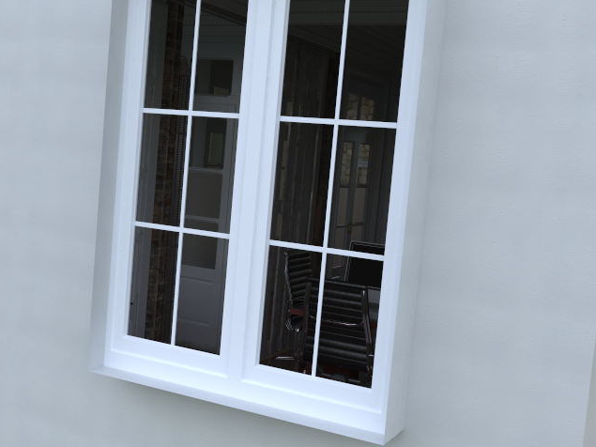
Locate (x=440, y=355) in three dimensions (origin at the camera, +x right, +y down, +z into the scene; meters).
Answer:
(0.59, 0.55, 3.48)

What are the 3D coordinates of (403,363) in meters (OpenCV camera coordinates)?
(0.43, 0.57, 3.44)

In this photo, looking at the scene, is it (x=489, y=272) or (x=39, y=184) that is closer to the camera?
(x=489, y=272)

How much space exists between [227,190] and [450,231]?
395 centimetres

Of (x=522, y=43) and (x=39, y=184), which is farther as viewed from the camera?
(x=39, y=184)

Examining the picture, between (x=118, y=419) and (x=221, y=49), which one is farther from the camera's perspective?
(x=221, y=49)

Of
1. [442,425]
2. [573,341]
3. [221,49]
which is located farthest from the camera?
[221,49]

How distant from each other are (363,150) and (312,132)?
1414mm

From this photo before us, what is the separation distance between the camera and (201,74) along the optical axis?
7272 millimetres

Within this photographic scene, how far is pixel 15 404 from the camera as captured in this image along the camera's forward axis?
4.51 meters

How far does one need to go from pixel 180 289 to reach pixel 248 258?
152 inches

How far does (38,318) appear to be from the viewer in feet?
14.5

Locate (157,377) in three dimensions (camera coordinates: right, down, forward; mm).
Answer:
(-671, 737, 3931)

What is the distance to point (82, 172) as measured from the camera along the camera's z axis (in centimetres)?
425

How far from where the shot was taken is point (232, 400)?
371 centimetres

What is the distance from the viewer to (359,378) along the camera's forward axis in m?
6.93

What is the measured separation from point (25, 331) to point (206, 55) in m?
3.52

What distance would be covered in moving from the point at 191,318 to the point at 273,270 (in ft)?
11.1

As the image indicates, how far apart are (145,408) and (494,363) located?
69.0 inches

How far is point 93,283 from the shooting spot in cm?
392

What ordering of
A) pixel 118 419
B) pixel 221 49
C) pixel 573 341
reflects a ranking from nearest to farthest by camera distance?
pixel 573 341
pixel 118 419
pixel 221 49

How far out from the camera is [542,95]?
3.27 m

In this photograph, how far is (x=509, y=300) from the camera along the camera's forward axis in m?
3.36
